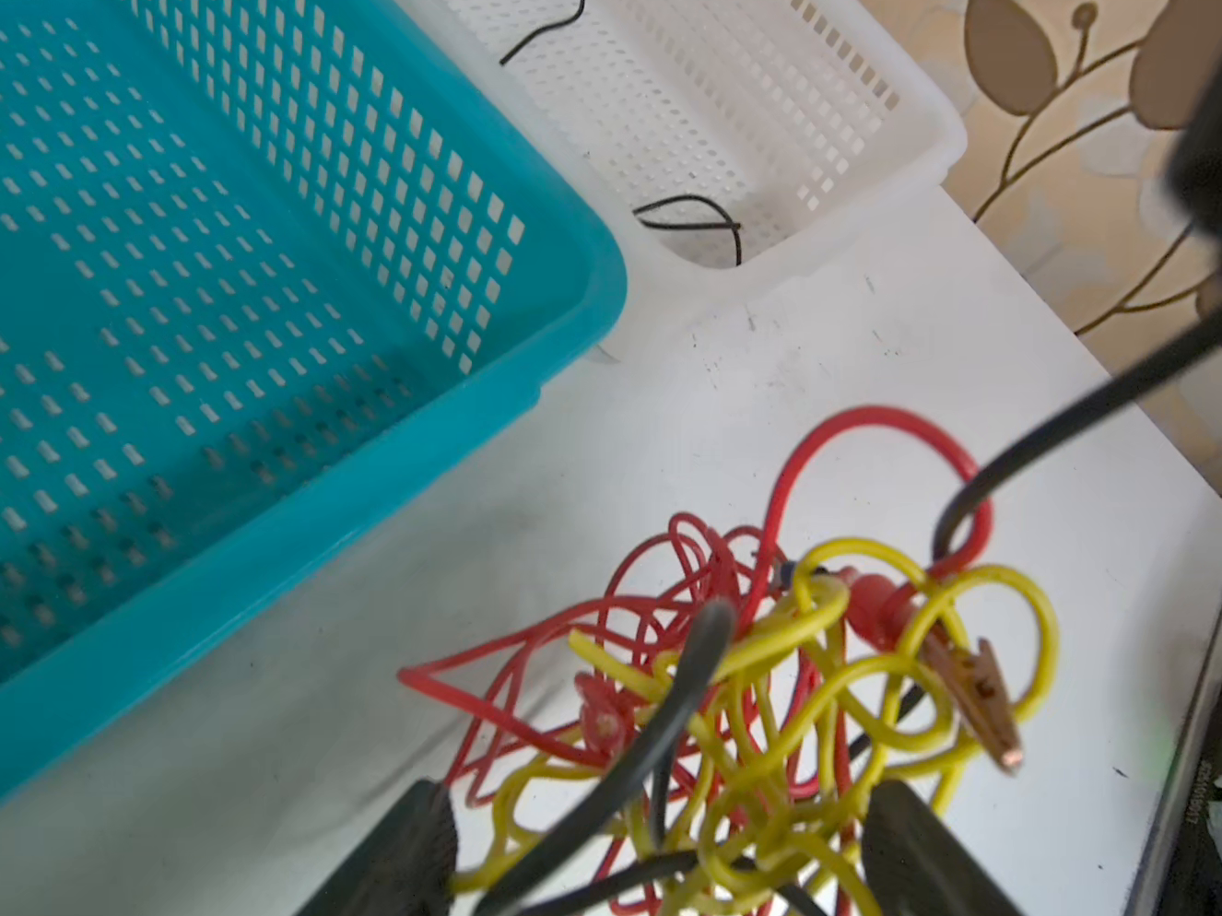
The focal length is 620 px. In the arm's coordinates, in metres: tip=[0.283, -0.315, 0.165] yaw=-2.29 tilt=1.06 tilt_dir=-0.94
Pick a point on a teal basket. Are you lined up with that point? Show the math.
Teal basket: at (187, 267)
Spot straight below the gripper: (496, 850)
Gap right in the image ≈ -0.155 m
Gap up in the image ≈ 0.197 m
Image right, in the arm's axes = (cos(yaw), sin(yaw)) = (cos(-2.29), sin(-2.29)) = (-0.659, -0.752)
Image up, in the arm's axes = (-sin(yaw), cos(yaw)) = (0.752, -0.659)
Move = gap right × image right + gap up × image up = -0.155 × (-0.659, -0.752) + 0.197 × (0.752, -0.659) = (0.250, -0.013) m
Target = tip + move = (0.283, -0.315) + (0.250, -0.013) = (0.533, -0.328) m
Length of the move = √(0.250² + (-0.013)²) = 0.250 m
Lined up (within 0.02 m)? 0.250 ≥ 0.02, so no
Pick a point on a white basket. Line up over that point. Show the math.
White basket: at (728, 83)
Spot straight below the gripper: (496, 850)
Gap right in the image ≈ 0.090 m
Gap up in the image ≈ 0.413 m
Image right, in the arm's axes = (cos(yaw), sin(yaw)) = (cos(-2.29), sin(-2.29)) = (-0.659, -0.752)
Image up, in the arm's axes = (-sin(yaw), cos(yaw)) = (0.752, -0.659)
Move = gap right × image right + gap up × image up = 0.090 × (-0.659, -0.752) + 0.413 × (0.752, -0.659) = (0.251, -0.340) m
Target = tip + move = (0.283, -0.315) + (0.251, -0.340) = (0.534, -0.655) m
Length of the move = √(0.251² + (-0.340)²) = 0.423 m
Already lined up (within 0.02 m)? 0.423 ≥ 0.02, so no
